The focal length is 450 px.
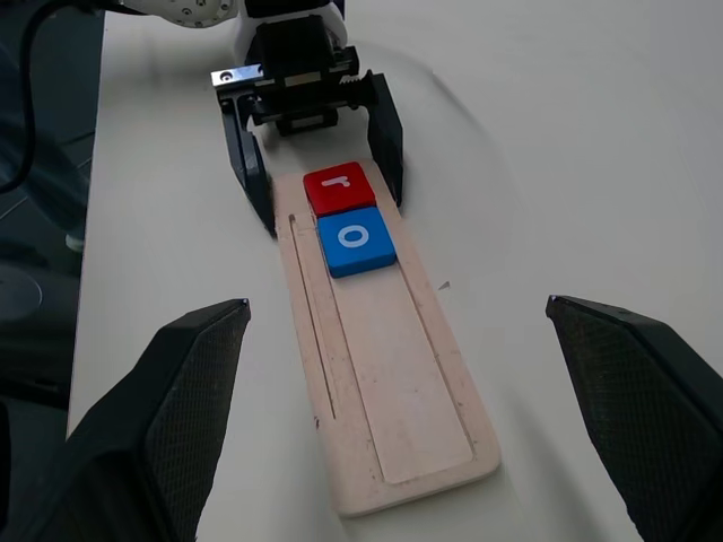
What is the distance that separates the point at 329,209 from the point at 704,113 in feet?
0.856

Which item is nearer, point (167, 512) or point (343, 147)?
point (167, 512)

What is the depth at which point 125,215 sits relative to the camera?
0.774 feet

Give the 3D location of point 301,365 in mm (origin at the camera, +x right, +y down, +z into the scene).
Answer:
(-23, 39, 187)

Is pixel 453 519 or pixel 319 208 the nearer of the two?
pixel 453 519

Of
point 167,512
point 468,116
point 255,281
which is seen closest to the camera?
point 167,512

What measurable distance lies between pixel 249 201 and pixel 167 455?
0.190m

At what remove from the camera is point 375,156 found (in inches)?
9.89

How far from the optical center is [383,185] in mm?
242

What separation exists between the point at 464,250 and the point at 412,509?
0.120 m

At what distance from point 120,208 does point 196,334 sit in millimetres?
198

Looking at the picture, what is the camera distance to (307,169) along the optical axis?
257 mm

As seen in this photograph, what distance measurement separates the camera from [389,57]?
1.056 feet

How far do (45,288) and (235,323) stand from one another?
0.383 metres

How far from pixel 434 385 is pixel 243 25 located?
209 mm

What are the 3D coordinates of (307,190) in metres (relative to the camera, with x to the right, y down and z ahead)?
(-0.025, -0.042, 0.230)

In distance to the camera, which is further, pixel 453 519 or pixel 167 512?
pixel 453 519

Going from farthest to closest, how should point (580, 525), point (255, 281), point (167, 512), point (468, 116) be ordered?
point (468, 116)
point (255, 281)
point (580, 525)
point (167, 512)

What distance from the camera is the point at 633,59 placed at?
1.073 feet

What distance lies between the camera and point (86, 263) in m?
0.220

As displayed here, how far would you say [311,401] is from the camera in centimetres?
17.6

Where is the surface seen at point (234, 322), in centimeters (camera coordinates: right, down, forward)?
(-2.6, 1.1, 9.4)

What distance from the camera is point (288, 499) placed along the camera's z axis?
0.159 meters
